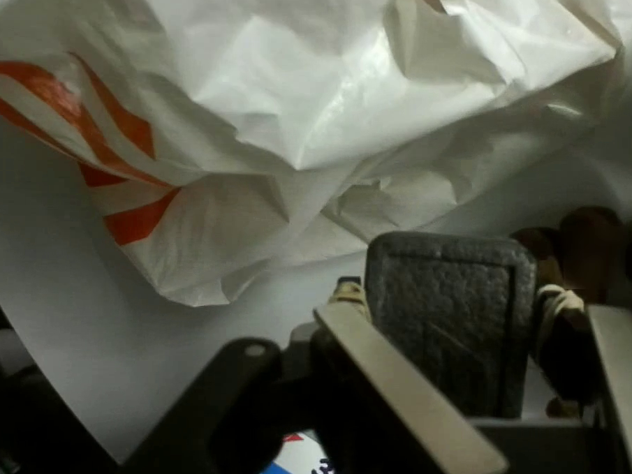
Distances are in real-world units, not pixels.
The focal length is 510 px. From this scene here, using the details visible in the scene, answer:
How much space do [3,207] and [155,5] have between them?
0.494 metres

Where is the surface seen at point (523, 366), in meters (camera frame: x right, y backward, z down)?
(0.058, -0.139, 0.036)

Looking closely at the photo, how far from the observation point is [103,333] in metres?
0.564

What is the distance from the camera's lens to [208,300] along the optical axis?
0.326 metres

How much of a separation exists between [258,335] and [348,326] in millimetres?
320

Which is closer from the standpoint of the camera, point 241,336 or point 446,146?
point 446,146

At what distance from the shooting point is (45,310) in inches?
24.11

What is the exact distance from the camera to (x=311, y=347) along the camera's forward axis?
0.394 ft

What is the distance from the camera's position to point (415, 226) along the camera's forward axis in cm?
29.5

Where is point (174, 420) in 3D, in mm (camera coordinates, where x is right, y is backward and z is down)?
(-24, -91, 32)

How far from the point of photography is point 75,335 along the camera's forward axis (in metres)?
0.599

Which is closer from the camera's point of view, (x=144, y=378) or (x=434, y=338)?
(x=434, y=338)

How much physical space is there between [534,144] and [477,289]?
13.7 centimetres

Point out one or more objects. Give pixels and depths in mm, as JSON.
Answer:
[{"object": "eraser", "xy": [440, 274], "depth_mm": 140}]

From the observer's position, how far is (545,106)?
224mm

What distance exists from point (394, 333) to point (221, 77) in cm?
9.9

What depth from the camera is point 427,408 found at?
0.280ft
